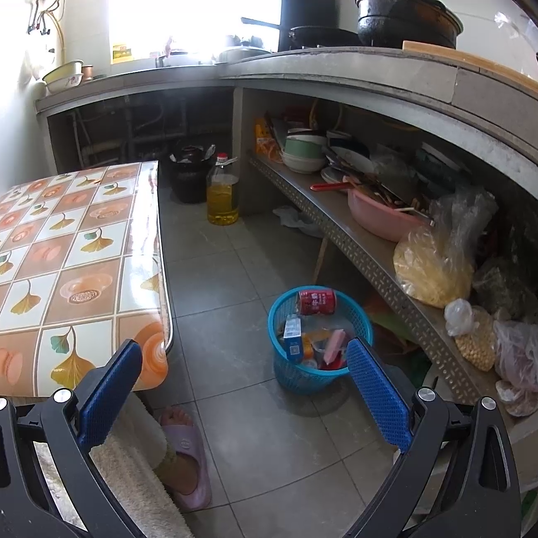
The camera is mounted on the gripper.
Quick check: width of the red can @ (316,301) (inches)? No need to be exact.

Maybe 2 inches.

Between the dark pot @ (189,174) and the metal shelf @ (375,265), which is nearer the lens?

the metal shelf

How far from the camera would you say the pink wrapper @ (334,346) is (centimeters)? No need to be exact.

Looks like 54 centimeters.

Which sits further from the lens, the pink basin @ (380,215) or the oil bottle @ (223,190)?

The oil bottle is further away.

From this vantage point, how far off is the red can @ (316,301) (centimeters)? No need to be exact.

That's 57 centimeters.

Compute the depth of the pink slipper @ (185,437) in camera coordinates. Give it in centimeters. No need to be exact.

Roughly 46 centimeters.

